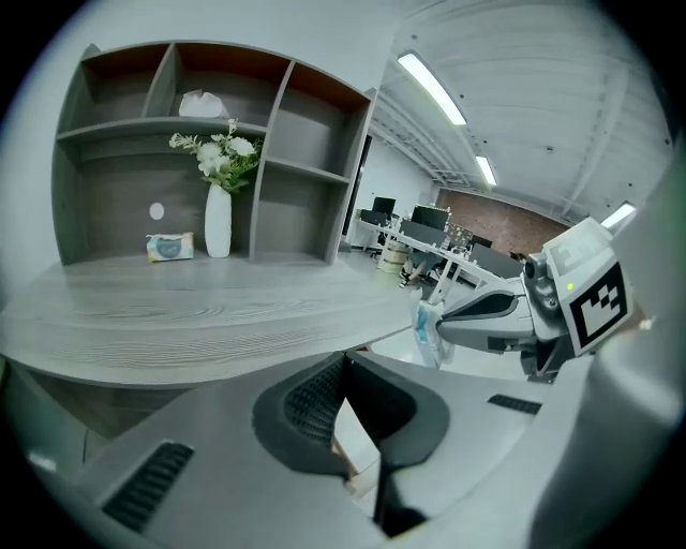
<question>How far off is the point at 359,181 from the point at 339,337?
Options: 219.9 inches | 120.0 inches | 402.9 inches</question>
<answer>120.0 inches</answer>
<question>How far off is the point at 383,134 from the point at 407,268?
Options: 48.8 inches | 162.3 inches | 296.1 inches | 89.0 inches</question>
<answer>89.0 inches</answer>
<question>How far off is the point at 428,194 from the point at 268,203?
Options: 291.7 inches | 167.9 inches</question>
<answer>167.9 inches</answer>
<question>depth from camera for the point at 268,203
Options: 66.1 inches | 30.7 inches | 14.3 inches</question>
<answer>14.3 inches</answer>
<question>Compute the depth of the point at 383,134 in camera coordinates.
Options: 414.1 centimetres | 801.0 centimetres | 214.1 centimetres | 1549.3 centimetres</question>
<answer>214.1 centimetres</answer>
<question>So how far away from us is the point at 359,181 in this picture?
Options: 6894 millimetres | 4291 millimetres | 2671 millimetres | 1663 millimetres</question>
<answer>2671 millimetres</answer>
